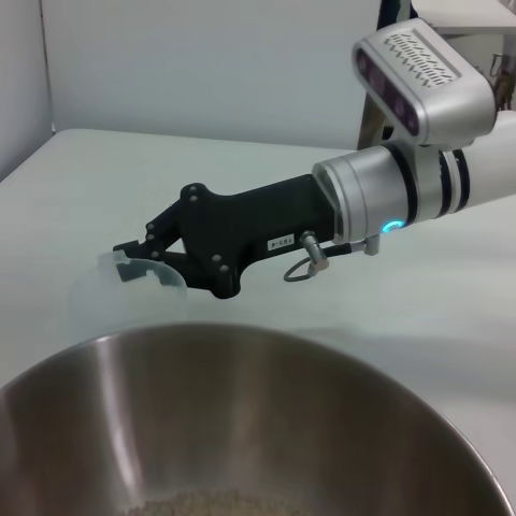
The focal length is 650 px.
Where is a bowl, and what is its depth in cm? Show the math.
Location: (134, 418)
Edges: (215, 325), (215, 495)
Size in pixels = 495 - 325 = 170 px
Real size ≈ 9.3 cm
Depth = focal length × real size / size in pixels = 650 × 9.3 / 170 = 35.6 cm
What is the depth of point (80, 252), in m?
0.581
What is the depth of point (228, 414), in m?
0.346
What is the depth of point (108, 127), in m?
0.857
